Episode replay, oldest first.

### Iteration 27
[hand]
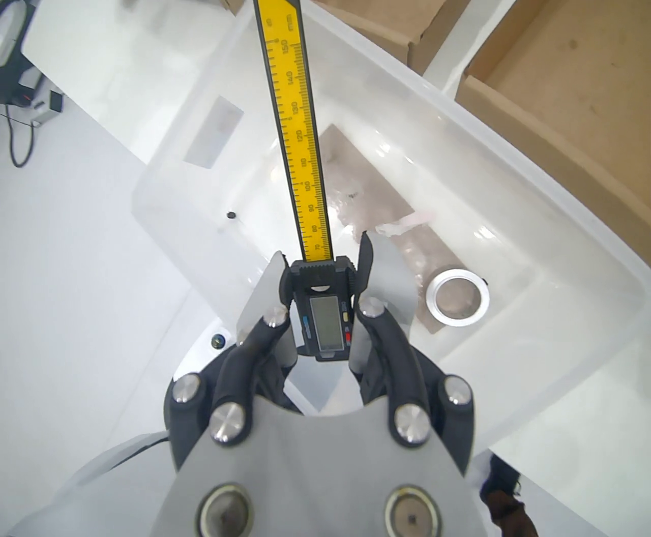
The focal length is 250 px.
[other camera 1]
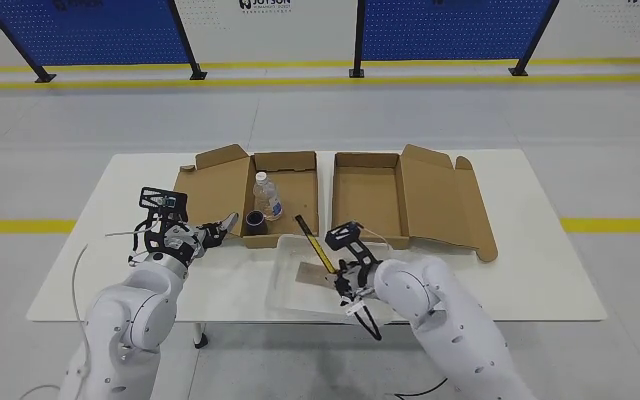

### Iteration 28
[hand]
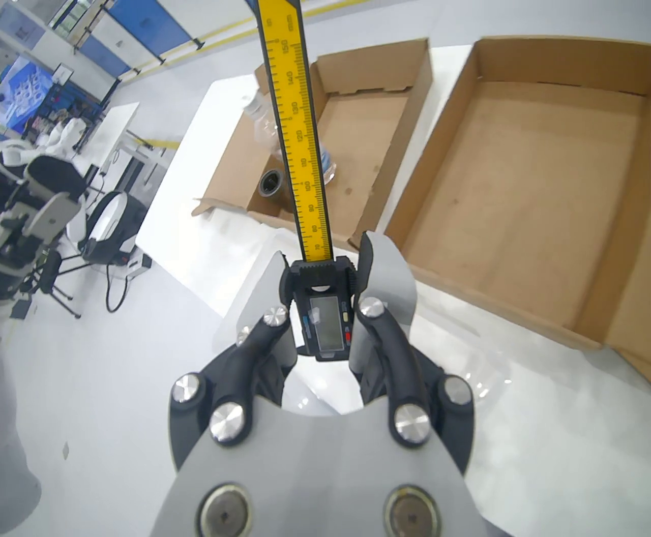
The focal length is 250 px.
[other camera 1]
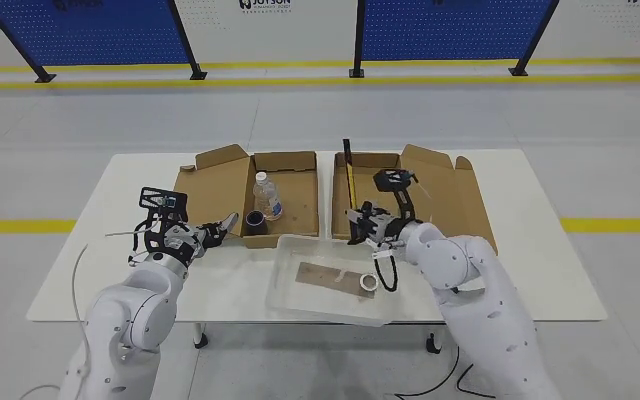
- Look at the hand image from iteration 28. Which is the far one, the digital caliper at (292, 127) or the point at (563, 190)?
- the point at (563, 190)
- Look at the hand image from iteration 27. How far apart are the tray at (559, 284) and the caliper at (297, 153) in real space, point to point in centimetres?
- 23.3 cm
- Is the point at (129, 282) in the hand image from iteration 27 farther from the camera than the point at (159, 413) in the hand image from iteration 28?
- no
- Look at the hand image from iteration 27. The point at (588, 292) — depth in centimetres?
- 18.4 cm
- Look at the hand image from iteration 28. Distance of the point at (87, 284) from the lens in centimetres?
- 268.9 cm
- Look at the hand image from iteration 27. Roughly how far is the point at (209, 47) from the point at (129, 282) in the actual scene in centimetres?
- 148.8 cm
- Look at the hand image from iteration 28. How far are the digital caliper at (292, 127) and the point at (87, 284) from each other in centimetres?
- 380.4 cm
